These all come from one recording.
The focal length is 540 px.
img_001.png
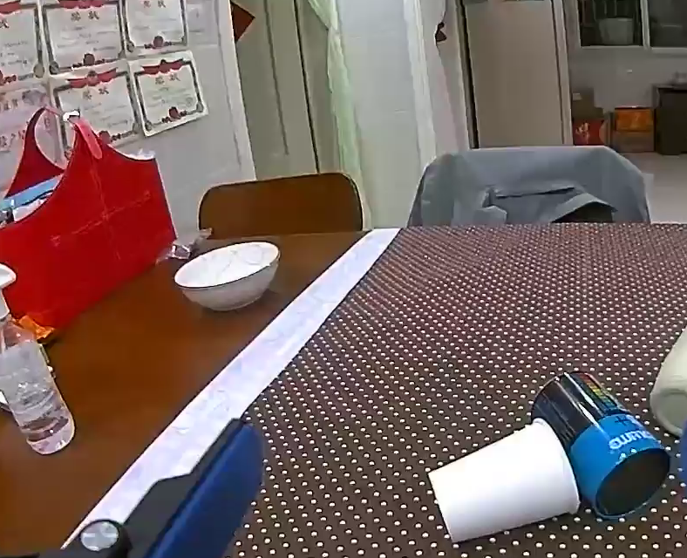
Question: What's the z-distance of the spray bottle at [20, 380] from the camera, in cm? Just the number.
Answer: 51.5

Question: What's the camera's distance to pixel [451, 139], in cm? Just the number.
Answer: 293.8

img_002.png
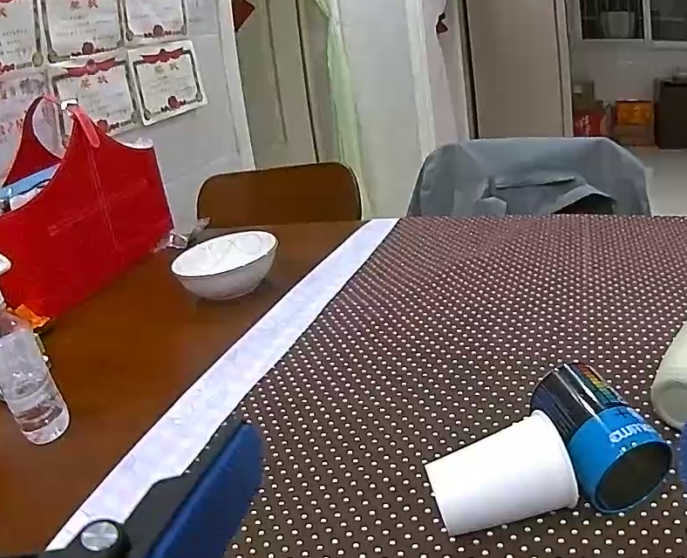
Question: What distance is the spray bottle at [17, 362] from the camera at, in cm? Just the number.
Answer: 51.0

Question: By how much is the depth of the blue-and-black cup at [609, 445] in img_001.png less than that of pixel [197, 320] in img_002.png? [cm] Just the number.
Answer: 43.2

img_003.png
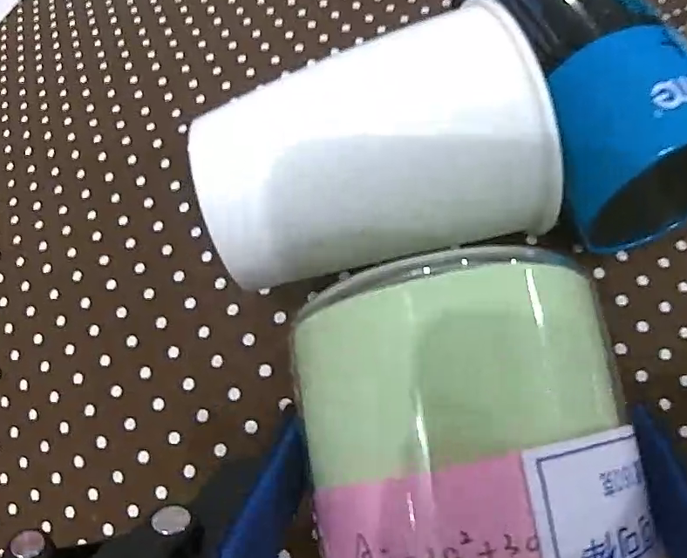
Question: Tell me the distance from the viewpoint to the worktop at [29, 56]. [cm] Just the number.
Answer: 24.0

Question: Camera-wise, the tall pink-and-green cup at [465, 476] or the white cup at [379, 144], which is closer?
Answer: tall pink-and-green cup

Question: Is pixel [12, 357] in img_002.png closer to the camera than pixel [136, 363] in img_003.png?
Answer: No.

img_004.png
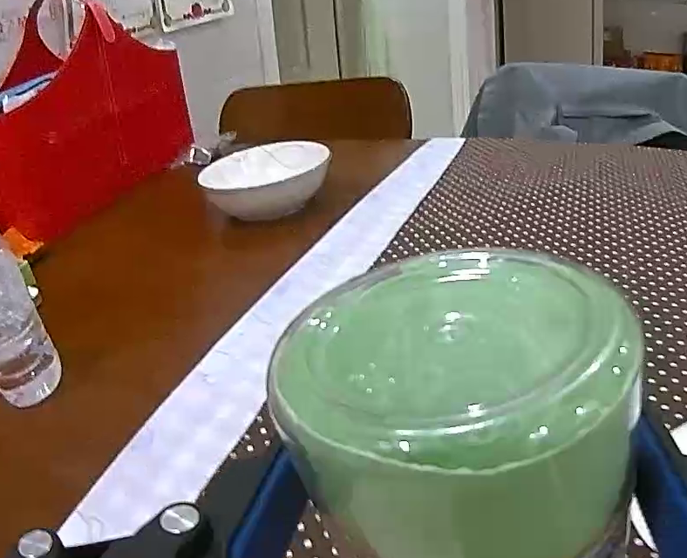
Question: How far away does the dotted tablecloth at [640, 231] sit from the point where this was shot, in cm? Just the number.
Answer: 48.3

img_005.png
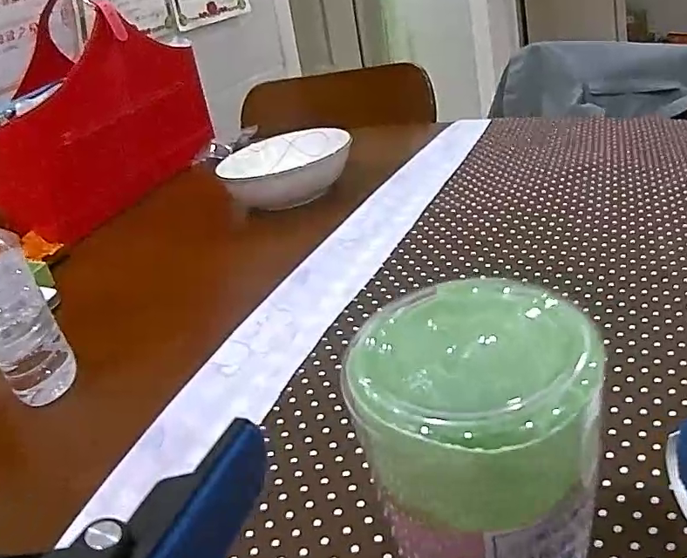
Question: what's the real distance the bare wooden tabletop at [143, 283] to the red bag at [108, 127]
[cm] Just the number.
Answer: 35.6

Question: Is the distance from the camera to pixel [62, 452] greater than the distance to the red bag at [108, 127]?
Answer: No.

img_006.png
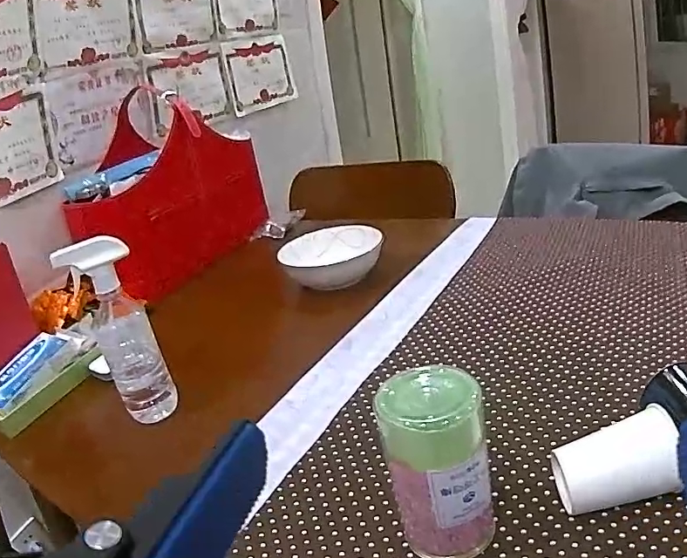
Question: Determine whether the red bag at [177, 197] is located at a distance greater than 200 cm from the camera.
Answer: No.

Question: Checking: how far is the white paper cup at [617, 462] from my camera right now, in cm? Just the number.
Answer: 32.2

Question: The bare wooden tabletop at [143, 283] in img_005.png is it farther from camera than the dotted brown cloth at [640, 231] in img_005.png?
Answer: Yes.

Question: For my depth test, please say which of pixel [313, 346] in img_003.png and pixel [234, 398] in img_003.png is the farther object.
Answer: pixel [234, 398] in img_003.png

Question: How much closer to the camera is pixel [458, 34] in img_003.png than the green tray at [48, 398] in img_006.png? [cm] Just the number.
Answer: 54.4

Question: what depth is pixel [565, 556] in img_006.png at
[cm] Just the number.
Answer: 31.6

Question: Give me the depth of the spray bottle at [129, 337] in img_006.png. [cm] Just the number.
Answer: 57.0

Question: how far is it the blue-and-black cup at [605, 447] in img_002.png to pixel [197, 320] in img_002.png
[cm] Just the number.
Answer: 57.8

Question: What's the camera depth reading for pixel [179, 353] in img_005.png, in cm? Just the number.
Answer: 40.6

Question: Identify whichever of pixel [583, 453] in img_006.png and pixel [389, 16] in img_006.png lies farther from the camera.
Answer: pixel [389, 16] in img_006.png

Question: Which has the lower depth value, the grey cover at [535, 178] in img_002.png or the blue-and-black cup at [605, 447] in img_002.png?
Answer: blue-and-black cup

